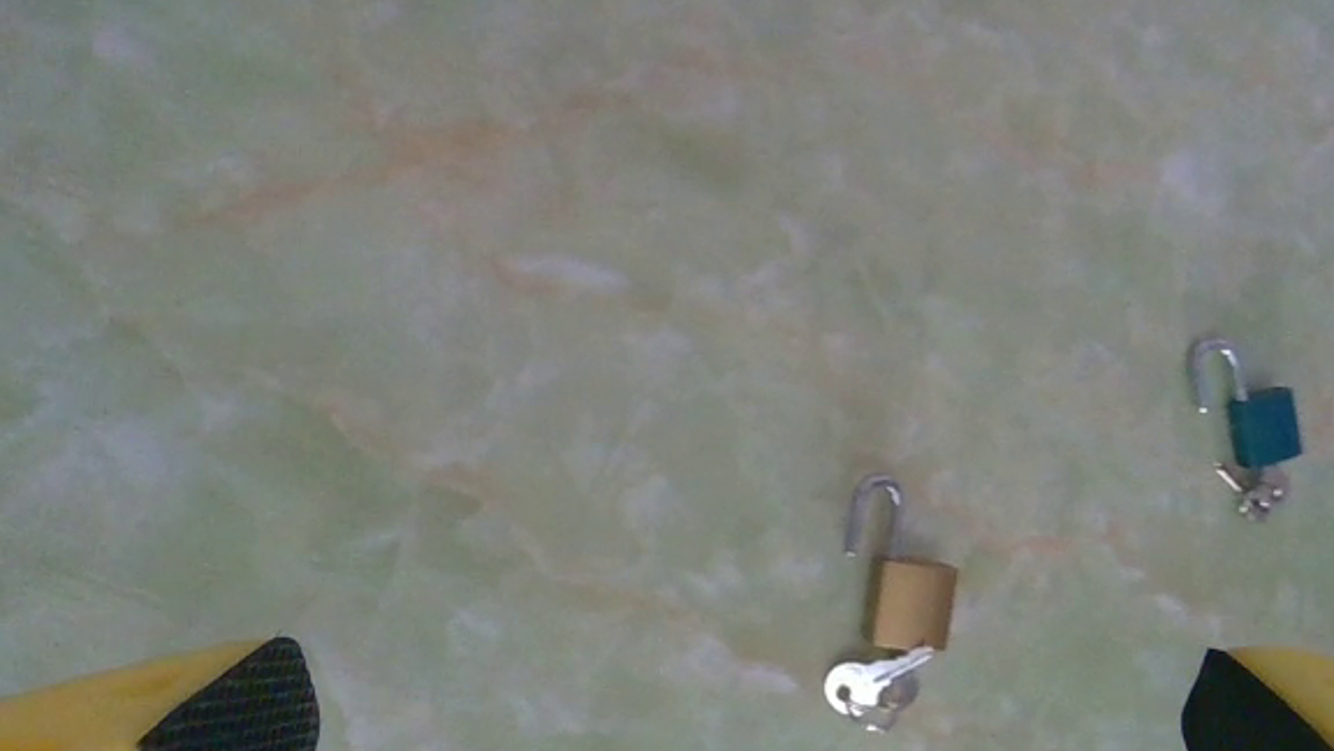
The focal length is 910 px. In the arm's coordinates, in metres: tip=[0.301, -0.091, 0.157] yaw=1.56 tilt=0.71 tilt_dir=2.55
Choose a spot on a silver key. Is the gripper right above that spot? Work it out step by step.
Silver key: pixel (867, 684)
Going straight down, the gripper lands at: (508, 499)
Error right in the picture ≈ 0.103 m
Error up in the picture ≈ -0.056 m
Picture right, in the arm's axes = (cos(yaw), sin(yaw)) = (cos(1.56), sin(1.56)) = (0.011, 1.000)
Picture up, in the arm's axes = (-sin(yaw), cos(yaw)) = (-1.000, 0.011)
Move = error right · picture right + error up · picture up = 0.103 · (0.011, 1.000) + (-0.056) · (-1.000, 0.011) = (0.057, 0.102) m
Goal = tip + move = (0.301, -0.091) + (0.057, 0.102) = (0.358, 0.011) m
Length of the move = √(0.057² + 0.102²) = 0.117 m
Lined up (within 0.02 m)? 0.117 ≥ 0.02, so no
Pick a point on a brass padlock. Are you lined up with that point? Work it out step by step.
Brass padlock: pixel (911, 601)
Going straight down, the gripper lands at: (508, 499)
Error right in the picture ≈ 0.112 m
Error up in the picture ≈ -0.031 m
Picture right, in the arm's axes = (cos(yaw), sin(yaw)) = (cos(1.56), sin(1.56)) = (0.011, 1.000)
Picture up, in the arm's axes = (-sin(yaw), cos(yaw)) = (-1.000, 0.011)
Move = error right · picture right + error up · picture up = 0.112 · (0.011, 1.000) + (-0.031) · (-1.000, 0.011) = (0.032, 0.112) m
Goal = tip + move = (0.301, -0.091) + (0.032, 0.112) = (0.333, 0.021) m
Length of the move = √(0.032² + 0.112²) = 0.116 m
Lined up (within 0.02 m)? 0.116 ≥ 0.02, so no
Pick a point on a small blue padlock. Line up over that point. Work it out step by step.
Small blue padlock: pixel (1261, 427)
Going straight down, the gripper lands at: (508, 499)
Error right in the picture ≈ 0.258 m
Error up in the picture ≈ 0.019 m
Picture right, in the arm's axes = (cos(yaw), sin(yaw)) = (cos(1.56), sin(1.56)) = (0.011, 1.000)
Picture up, in the arm's axes = (-sin(yaw), cos(yaw)) = (-1.000, 0.011)
Move = error right · picture right + error up · picture up = 0.258 · (0.011, 1.000) + 0.019 · (-1.000, 0.011) = (-0.016, 0.258) m
Goal = tip + move = (0.301, -0.091) + (-0.016, 0.258) = (0.285, 0.167) m
Length of the move = √((-0.016)² + 0.258²) = 0.258 m
Already lined up (within 0.02 m)? 0.258 ≥ 0.02, so no
